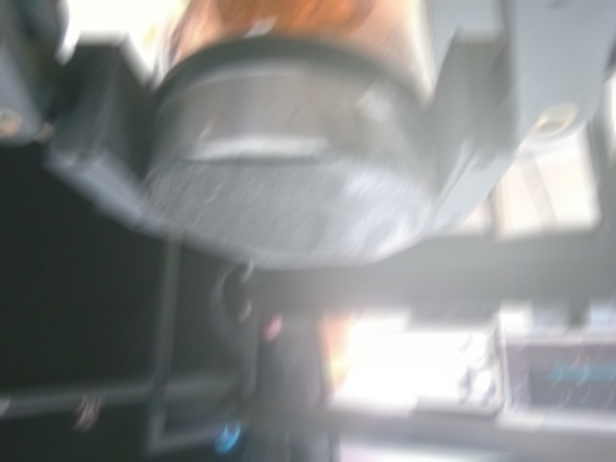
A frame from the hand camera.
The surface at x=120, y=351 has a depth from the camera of 1.4 metres.
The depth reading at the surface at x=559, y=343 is 1.7 metres.
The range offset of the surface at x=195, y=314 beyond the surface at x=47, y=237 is 0.4 metres.
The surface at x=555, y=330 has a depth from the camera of 1.7 metres.
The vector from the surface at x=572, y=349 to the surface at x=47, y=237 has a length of 1.9 metres.
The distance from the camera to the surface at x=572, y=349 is 1.6 metres.
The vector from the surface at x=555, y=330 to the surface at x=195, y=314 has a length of 1.5 metres.
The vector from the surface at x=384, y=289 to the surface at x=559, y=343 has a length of 1.7 metres.
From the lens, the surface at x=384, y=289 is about 0.4 metres away.
